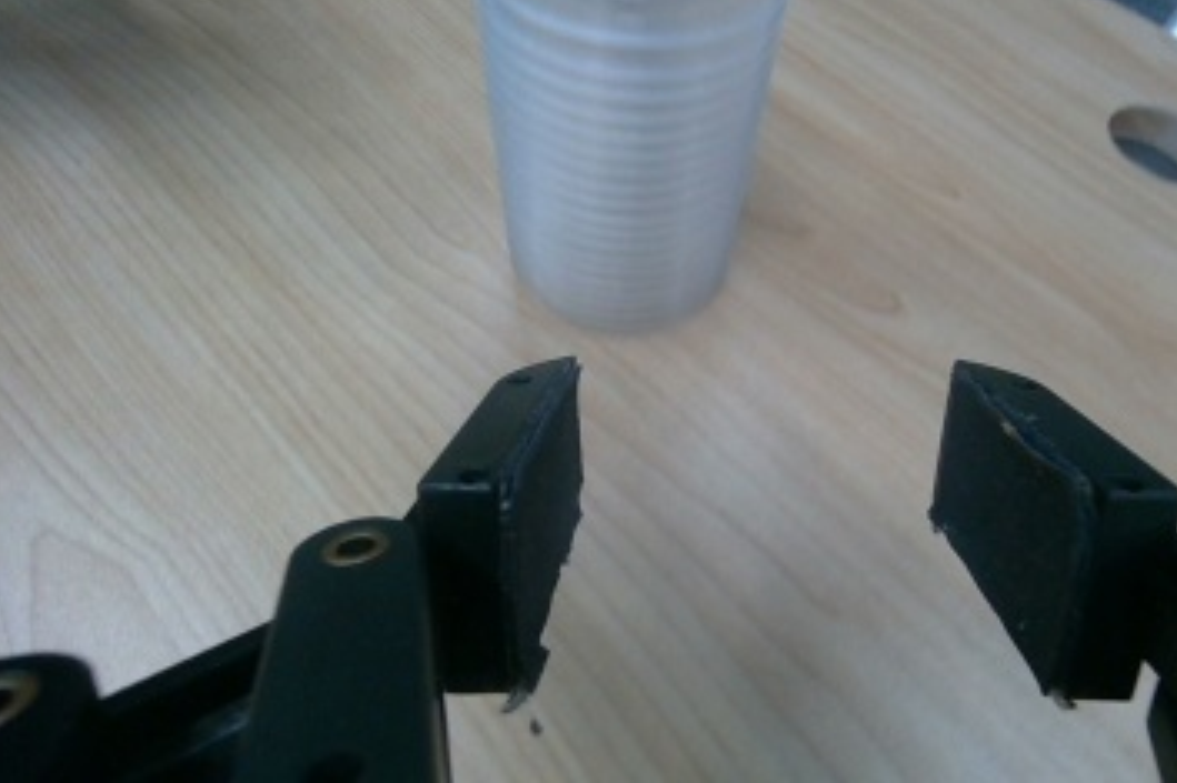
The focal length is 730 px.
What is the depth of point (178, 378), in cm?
19.8
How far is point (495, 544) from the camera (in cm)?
7.1
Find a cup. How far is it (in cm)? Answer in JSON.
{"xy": [628, 64], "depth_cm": 14.1}
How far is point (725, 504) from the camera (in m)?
0.198
